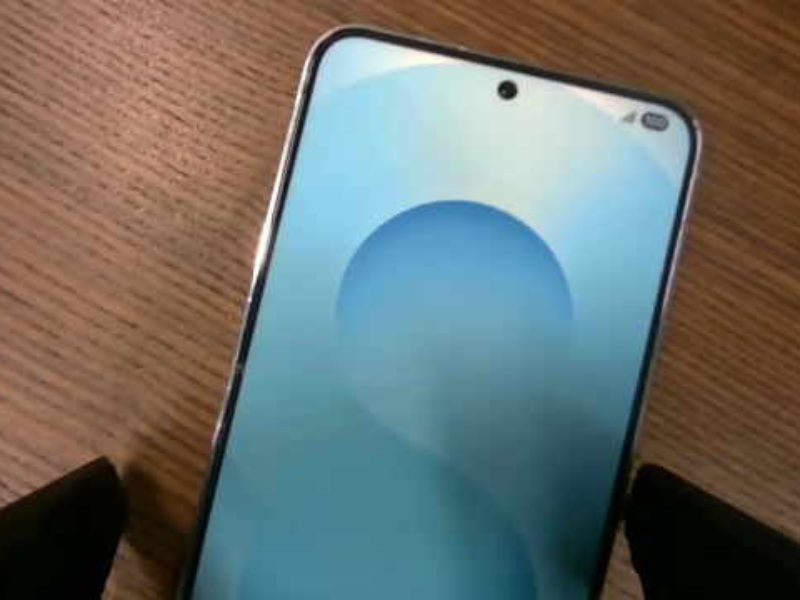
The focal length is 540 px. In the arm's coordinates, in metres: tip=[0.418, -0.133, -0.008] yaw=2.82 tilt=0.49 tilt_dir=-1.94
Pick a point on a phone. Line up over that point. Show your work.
Phone: pixel (470, 247)
Spot straight below the gripper: (378, 487)
Offset right in the picture ~ 0.016 m
Offset up in the picture ~ 0.044 m
Picture right, in the arm's axes = (cos(yaw), sin(yaw)) = (cos(2.82), sin(2.82)) = (-0.949, 0.316)
Picture up, in the arm's axes = (-sin(yaw), cos(yaw)) = (-0.316, -0.949)
Move = offset right * picture right + offset up * picture up = 0.016 * (-0.949, 0.316) + 0.044 * (-0.316, -0.949) = (-0.029, -0.037) m
Goal = tip + move = (0.418, -0.133) + (-0.029, -0.037) = (0.389, -0.170) m
Distance to move = sqrt((-0.029)**2 + (-0.037)**2) = 0.047 m
Already lined up (within 0.02 m)? 0.047 >= 0.02, so no
